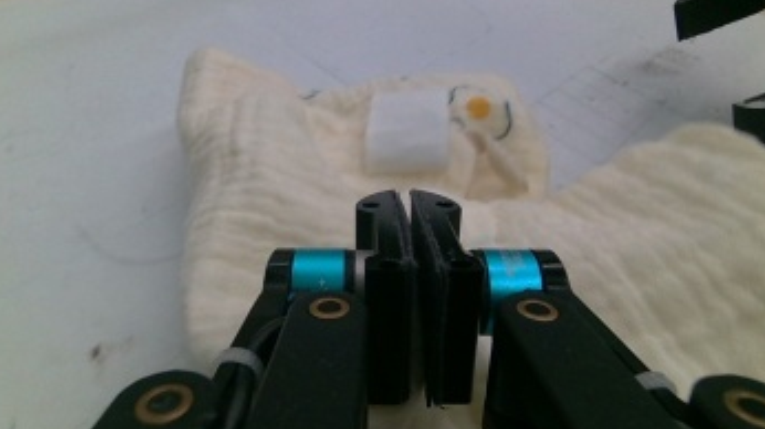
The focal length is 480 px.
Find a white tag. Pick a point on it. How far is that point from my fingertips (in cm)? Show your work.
Where the fingertips would meet: pixel (397, 241), depth ≈ 11.4 cm
White tag: pixel (410, 116), depth ≈ 17.9 cm
Ahead = object depth − fingertip depth = 17.9 − 11.4 = 6.5 cm
Right of the fingertips ≈ 1.0 cm
Down from the fingertips ≈ -4.2 cm
Distance = √(ahead² + right² + down²) = √(6.5² + 1.0² + (-4.2)²) = 7.8 cm
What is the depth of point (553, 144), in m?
0.241
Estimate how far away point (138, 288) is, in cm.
16.7
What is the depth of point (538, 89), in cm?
27.2
